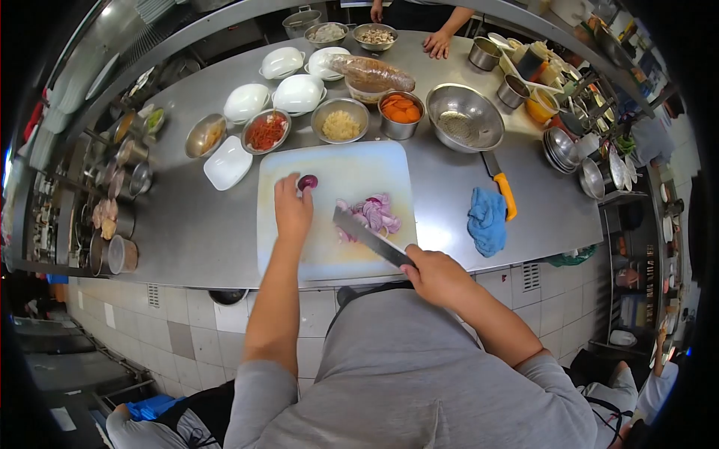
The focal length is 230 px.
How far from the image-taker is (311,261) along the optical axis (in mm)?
546

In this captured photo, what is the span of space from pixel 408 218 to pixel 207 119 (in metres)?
0.685

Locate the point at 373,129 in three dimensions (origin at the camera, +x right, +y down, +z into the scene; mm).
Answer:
(52, -287, 631)

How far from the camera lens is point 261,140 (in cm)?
60.4

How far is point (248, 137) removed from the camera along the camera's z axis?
23.56 inches

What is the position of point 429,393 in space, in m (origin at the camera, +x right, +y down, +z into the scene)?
(0.081, 0.183, 0.196)

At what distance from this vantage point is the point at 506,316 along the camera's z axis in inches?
11.73

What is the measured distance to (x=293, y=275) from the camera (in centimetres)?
40.9

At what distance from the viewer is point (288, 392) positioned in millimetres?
253

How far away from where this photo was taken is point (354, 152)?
1.864ft

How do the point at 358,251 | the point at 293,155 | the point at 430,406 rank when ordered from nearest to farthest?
the point at 430,406, the point at 358,251, the point at 293,155

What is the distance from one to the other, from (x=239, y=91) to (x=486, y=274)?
1675mm

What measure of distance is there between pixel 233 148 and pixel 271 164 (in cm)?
15.5

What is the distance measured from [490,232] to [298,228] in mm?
467

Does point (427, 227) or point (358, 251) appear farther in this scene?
point (427, 227)

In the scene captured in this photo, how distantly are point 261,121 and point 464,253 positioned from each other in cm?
70.0

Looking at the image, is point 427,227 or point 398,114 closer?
point 398,114

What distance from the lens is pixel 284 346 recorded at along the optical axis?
1.092 ft

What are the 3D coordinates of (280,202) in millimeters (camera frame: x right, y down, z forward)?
(-151, -50, 448)

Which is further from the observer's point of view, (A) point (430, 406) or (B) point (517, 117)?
(B) point (517, 117)

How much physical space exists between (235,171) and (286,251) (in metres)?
0.372

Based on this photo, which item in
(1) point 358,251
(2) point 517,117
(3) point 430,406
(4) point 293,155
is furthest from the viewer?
(2) point 517,117

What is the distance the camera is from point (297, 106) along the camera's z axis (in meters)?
0.614
